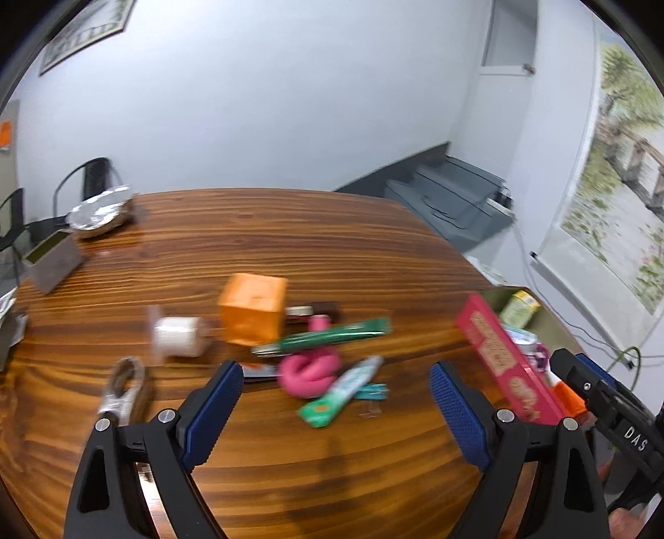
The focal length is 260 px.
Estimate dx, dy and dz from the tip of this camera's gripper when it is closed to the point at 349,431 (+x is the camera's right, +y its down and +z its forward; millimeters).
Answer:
(12, 86, 68)

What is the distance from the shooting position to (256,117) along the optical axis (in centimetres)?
137.2

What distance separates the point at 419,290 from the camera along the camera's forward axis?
0.395 m

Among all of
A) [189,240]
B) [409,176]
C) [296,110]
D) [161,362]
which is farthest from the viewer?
[409,176]

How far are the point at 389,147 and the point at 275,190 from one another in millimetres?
1451

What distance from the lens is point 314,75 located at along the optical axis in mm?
1258

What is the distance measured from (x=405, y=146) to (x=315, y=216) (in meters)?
1.628

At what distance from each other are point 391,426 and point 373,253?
1.046 ft

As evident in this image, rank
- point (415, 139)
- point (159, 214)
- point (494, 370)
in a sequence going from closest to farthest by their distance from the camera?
point (494, 370)
point (159, 214)
point (415, 139)

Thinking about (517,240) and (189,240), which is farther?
(517,240)

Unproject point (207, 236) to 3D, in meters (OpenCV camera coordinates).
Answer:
(-0.229, -0.100, 0.407)

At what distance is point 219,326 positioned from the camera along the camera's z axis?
262mm

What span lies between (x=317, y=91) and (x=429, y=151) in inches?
39.75

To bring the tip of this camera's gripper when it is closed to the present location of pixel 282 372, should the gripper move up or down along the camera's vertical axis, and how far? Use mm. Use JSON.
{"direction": "down", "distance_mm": 34}

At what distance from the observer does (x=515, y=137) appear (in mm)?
1105

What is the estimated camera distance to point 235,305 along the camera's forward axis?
0.722ft

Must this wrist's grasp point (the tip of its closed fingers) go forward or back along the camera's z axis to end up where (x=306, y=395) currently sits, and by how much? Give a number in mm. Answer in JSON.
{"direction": "forward", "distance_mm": 75}

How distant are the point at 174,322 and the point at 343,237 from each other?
1.162 ft

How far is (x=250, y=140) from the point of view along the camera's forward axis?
57.93 inches

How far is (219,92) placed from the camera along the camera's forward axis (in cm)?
118.1

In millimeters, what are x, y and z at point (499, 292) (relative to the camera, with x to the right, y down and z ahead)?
(262, 0, 350)

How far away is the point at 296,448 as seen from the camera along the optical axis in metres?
0.178

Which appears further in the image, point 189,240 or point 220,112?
point 220,112

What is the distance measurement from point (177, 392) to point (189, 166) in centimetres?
185.0

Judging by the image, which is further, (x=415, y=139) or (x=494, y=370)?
(x=415, y=139)

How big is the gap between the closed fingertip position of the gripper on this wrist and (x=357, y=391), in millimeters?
111

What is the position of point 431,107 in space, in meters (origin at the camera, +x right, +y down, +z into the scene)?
(0.745, -1.449, 1.511)
